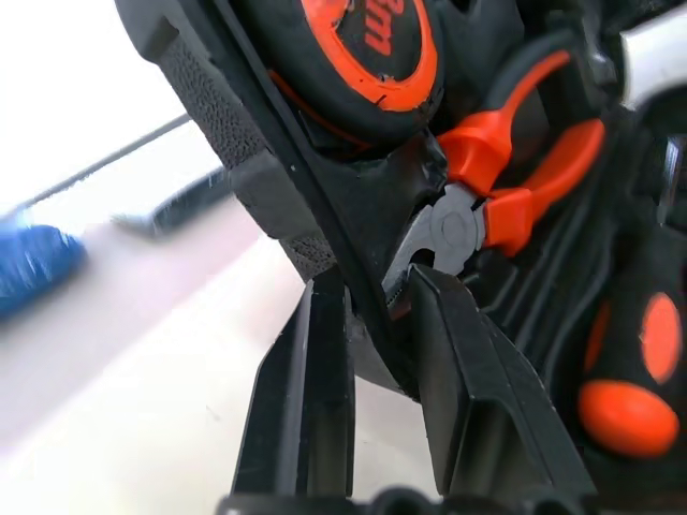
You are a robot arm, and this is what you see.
> the depth at pixel column 384, row 173? Tell me briefly.
Somewhere near 4 inches.
> Depth difference? pixel column 628, row 298 vs. pixel column 639, row 407. Answer in a sentence.
Pixel column 628, row 298 sits 1 inch further back.
> Tell me the distance between the camera and pixel column 410, row 92. Answer in a sentence.
It's about 4 inches away.
> What distance separates pixel column 582, row 211 from the camera? Answer in a sentence.
It's roughly 6 inches from the lens.
> What distance is pixel column 589, row 393 from the camera at? Tell me briefly.
4 inches, roughly.
> Depth of pixel column 519, row 226 from the viewer? Tell me briefly.
Approximately 5 inches.
> Pixel column 639, row 407 is how far from pixel column 384, row 173? Tell me briefly.
approx 3 inches
> Could you tell me how far apart pixel column 519, row 226 and pixel column 589, row 393 really are? Answer in a sentence.
It comes to 2 inches.
